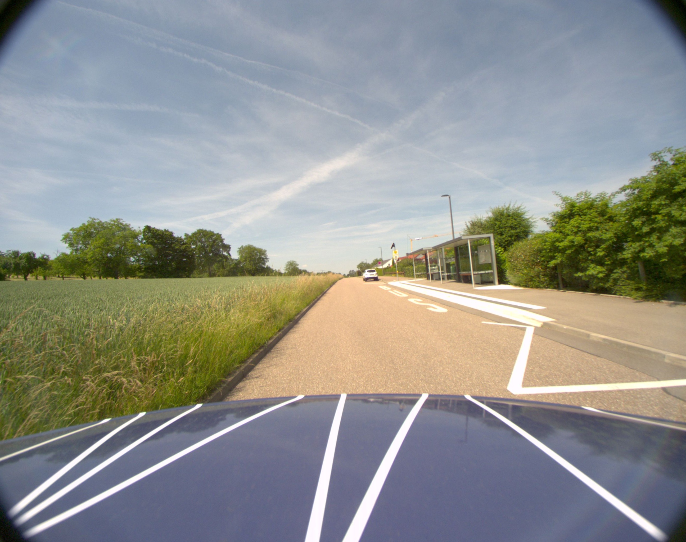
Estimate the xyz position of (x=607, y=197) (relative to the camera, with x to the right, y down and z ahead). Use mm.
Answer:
(9164, -2637, 8386)

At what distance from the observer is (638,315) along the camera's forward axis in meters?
5.45

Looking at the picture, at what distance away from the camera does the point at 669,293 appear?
592 centimetres

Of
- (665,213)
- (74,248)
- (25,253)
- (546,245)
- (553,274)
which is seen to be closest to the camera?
(665,213)

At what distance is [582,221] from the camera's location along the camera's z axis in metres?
7.76

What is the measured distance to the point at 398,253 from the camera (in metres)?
24.1

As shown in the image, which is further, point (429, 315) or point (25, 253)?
point (25, 253)

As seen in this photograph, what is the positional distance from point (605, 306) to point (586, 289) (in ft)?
8.70

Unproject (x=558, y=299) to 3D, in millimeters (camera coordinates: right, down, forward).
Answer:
(7044, 834, 7923)

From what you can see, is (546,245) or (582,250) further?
(546,245)

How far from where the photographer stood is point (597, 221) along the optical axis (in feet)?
24.9

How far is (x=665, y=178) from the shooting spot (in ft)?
17.2

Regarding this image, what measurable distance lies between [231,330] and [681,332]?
803cm

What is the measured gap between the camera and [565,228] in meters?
7.96

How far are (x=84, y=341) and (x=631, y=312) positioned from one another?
10227 mm

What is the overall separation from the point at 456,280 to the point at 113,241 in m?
62.7

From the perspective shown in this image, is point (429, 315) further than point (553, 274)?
No

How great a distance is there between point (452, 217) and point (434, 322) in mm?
12263

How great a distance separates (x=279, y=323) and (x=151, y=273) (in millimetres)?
67516

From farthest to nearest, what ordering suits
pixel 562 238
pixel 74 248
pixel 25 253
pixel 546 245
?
1. pixel 25 253
2. pixel 74 248
3. pixel 546 245
4. pixel 562 238

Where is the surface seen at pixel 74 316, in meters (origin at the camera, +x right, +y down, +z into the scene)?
(-5.46, 0.87, 4.88)

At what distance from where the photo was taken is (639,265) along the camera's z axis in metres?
6.74

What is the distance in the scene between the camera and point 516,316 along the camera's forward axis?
624 cm
